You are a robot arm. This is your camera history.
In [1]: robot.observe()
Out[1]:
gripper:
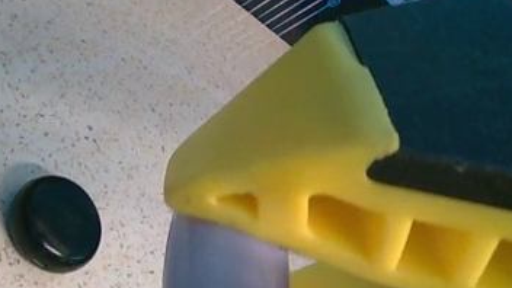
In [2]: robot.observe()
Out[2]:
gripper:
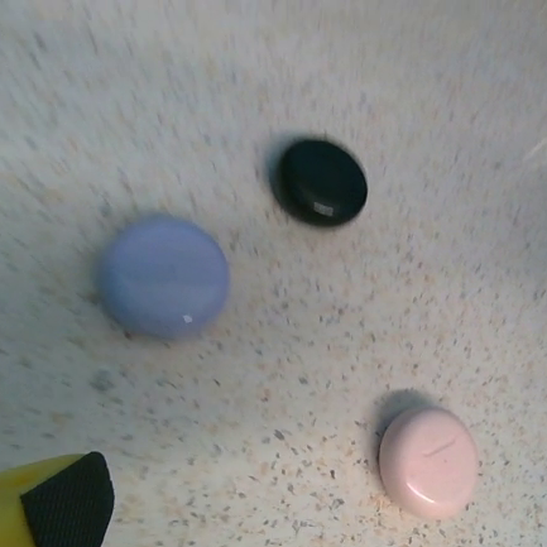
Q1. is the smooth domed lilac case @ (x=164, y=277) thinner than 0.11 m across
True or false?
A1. True

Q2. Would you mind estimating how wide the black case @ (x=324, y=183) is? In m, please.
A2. 0.047 m

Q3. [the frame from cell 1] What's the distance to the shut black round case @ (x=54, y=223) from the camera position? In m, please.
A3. 0.269 m

